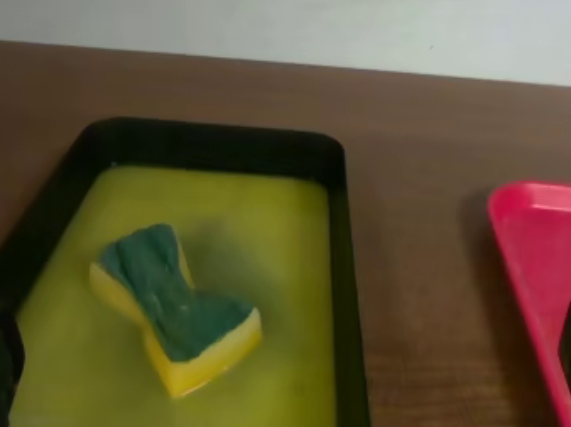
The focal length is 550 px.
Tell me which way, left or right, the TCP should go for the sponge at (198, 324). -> Left
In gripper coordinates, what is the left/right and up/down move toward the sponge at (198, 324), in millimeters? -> Left: 47 millimeters and down: 126 millimeters
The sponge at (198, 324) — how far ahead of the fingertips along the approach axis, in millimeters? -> Approx. 125 millimeters
